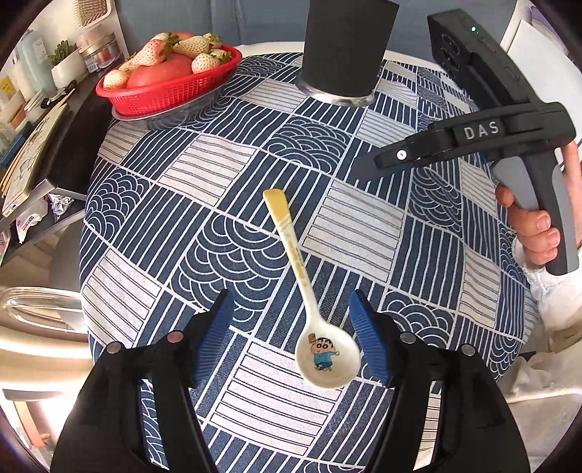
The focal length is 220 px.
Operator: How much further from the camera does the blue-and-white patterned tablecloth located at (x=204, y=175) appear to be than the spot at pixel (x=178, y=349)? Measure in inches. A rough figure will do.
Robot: 5 inches
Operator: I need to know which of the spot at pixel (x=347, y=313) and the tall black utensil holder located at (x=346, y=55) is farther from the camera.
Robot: the tall black utensil holder located at (x=346, y=55)
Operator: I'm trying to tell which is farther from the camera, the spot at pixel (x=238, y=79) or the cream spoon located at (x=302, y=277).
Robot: the spot at pixel (x=238, y=79)
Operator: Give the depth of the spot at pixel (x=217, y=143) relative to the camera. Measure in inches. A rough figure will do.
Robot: 8 inches
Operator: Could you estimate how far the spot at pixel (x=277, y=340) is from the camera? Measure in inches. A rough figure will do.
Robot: 5 inches
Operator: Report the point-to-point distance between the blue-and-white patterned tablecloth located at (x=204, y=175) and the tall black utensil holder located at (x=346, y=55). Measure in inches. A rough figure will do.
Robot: 8 inches
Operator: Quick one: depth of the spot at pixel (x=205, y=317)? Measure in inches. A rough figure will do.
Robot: 3 inches
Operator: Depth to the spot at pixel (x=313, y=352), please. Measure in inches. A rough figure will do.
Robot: 5 inches
